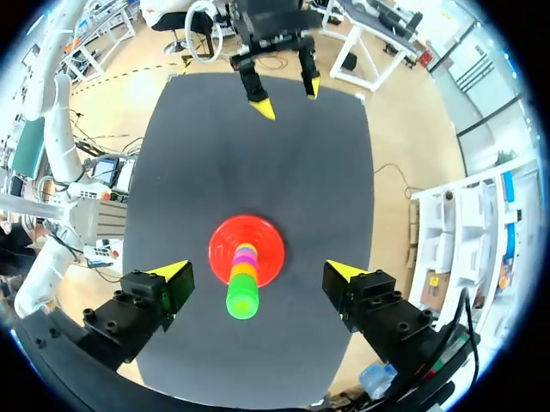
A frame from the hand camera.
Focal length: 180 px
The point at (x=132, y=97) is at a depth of 136.1 centimetres.
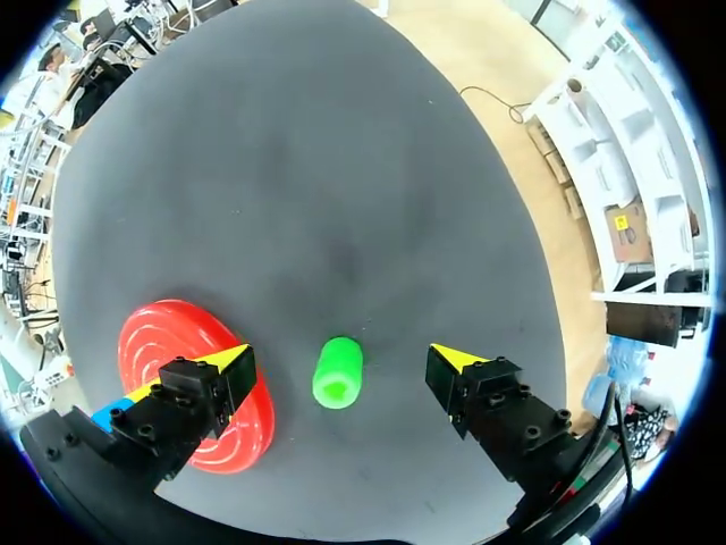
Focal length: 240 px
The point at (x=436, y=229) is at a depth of 16.2 centimetres.
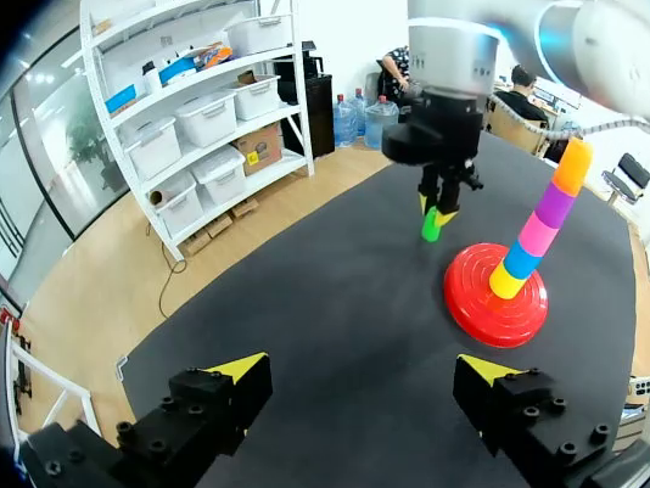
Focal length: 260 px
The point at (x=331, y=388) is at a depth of 26.4 centimetres.
